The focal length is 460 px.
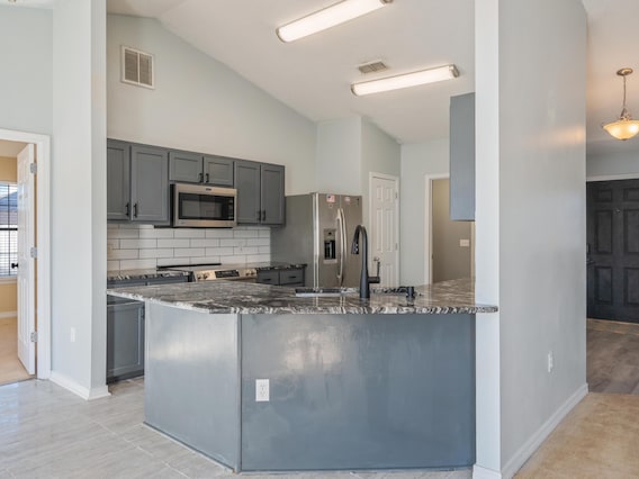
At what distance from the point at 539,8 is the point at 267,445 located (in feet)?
9.72

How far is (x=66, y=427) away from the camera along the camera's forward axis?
116 inches

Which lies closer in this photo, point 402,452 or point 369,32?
point 402,452

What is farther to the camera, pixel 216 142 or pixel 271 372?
pixel 216 142

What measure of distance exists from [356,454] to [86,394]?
7.38 feet

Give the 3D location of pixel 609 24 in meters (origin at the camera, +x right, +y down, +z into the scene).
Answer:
(2.33, -1.74, 3.78)

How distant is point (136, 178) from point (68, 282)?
1060 millimetres

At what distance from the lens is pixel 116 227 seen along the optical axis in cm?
425

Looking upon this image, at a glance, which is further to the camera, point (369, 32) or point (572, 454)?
point (369, 32)

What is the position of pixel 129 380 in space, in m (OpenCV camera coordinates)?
(-1.63, 1.21, 3.89)

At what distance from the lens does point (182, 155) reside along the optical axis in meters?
4.42

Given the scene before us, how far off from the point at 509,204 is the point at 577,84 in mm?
1824

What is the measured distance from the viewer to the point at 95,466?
96.4 inches

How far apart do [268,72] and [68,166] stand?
95.7 inches

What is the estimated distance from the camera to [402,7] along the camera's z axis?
3.70m

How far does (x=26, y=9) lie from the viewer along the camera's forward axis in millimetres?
3801

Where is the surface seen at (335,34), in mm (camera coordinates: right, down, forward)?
(147, -1881, 4218)

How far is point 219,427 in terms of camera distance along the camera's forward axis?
2.45 metres

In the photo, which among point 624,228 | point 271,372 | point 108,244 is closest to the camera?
point 271,372

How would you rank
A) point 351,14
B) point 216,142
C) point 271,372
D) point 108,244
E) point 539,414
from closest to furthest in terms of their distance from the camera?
point 271,372, point 539,414, point 351,14, point 108,244, point 216,142

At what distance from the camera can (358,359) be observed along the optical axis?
242cm

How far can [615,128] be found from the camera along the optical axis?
14.5ft

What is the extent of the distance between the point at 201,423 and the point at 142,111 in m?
3.11
